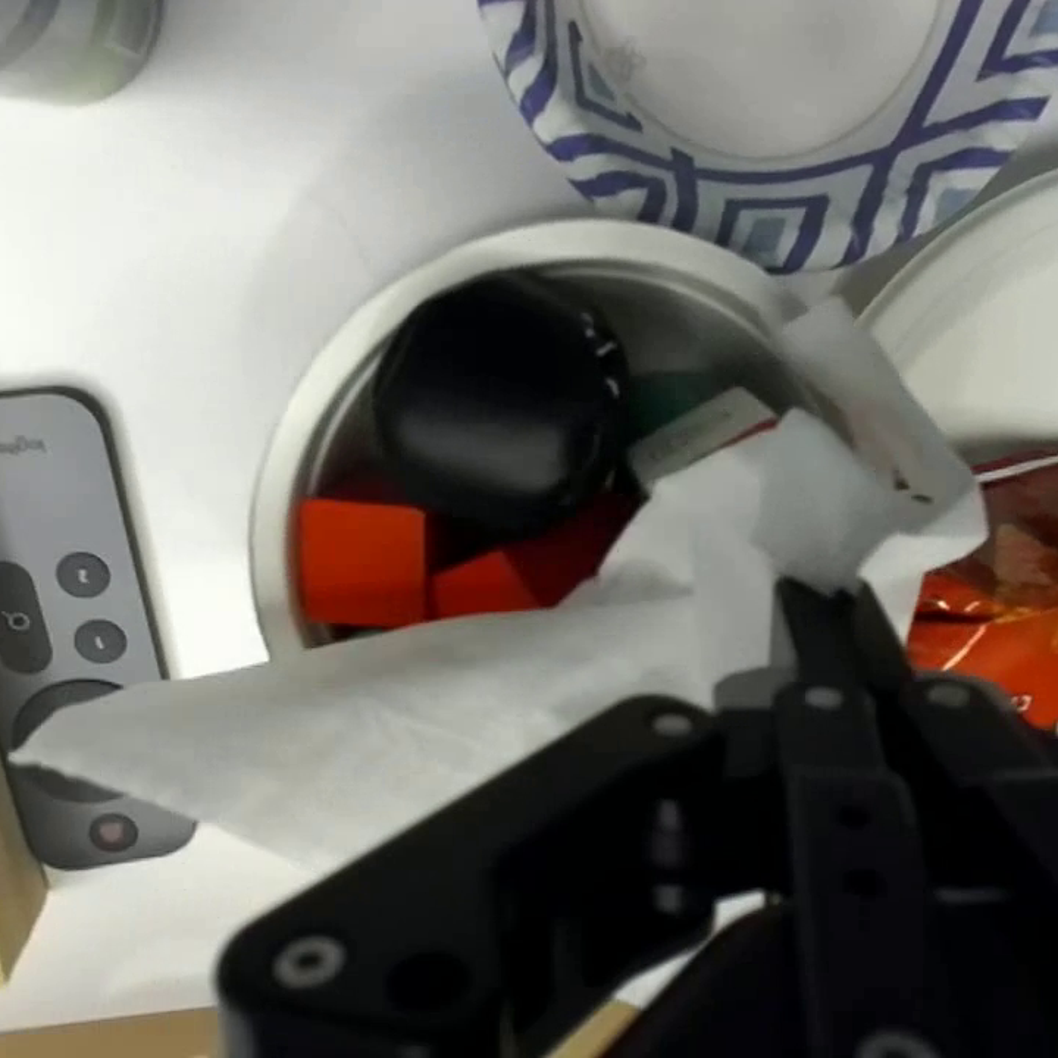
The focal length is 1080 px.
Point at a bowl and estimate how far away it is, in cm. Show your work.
Pixel: (789, 127)
Edge pixels: (537, 136), (1026, 136)
Span in pixels = 1026 − 537 = 489 px
Actual span ≈ 12.1 cm
Distance = focal length × actual span ÷ span in pixels = 1080 × 12.1 ÷ 489 = 26.7 cm
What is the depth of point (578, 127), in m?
0.246
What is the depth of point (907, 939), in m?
0.080
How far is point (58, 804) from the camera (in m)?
0.306
